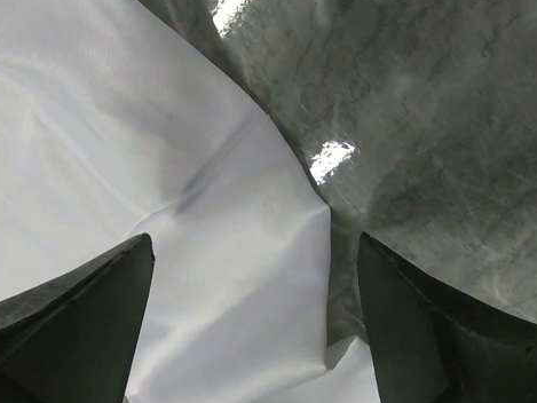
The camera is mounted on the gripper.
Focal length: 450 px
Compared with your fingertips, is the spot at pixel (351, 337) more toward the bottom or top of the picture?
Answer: bottom
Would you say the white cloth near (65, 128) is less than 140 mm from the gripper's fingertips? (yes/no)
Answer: yes
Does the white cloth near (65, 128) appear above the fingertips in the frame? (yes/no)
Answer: yes
